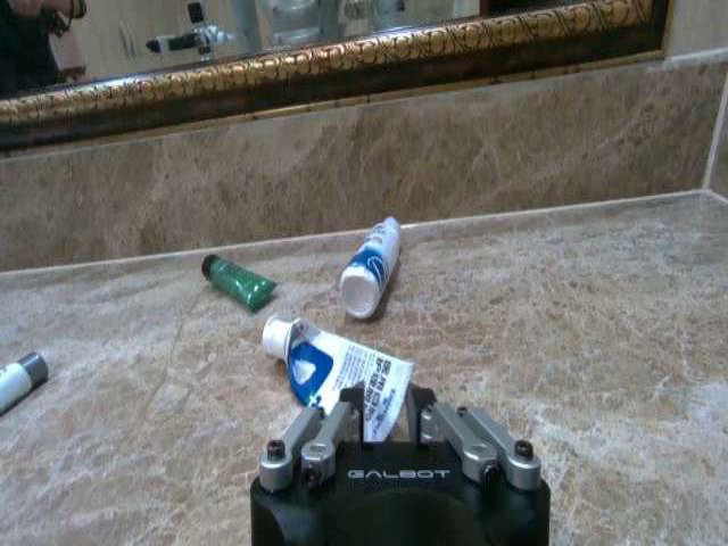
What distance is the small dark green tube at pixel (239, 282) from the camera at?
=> 0.398m
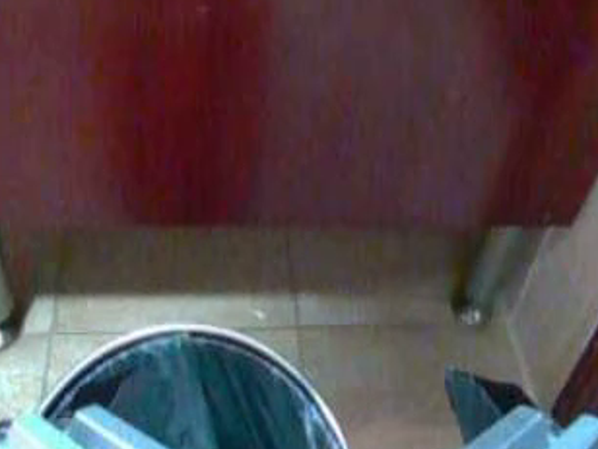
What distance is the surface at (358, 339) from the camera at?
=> 0.774m
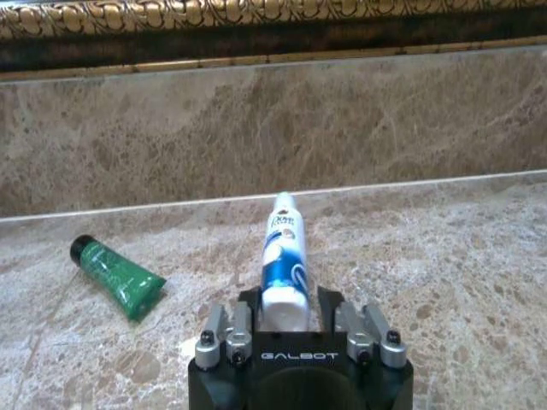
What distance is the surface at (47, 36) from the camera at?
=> 0.284m
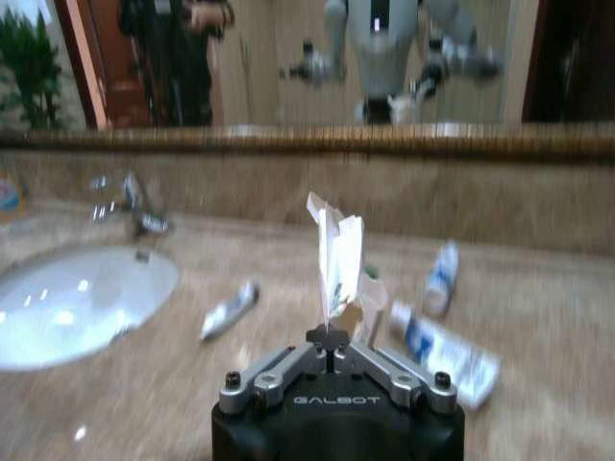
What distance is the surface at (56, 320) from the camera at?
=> 0.553m
